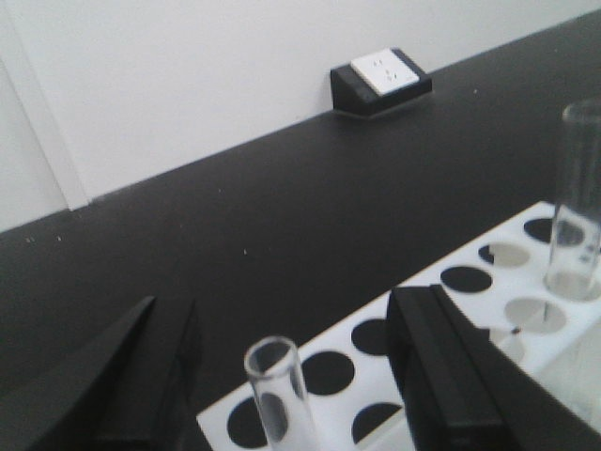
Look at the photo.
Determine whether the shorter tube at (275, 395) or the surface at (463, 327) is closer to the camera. surface at (463, 327)
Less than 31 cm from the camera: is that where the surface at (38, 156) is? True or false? False
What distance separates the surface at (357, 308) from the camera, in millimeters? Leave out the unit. 359
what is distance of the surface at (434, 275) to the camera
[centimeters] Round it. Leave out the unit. 23
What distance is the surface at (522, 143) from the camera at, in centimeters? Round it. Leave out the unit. 57
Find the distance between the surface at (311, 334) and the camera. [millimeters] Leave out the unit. 342
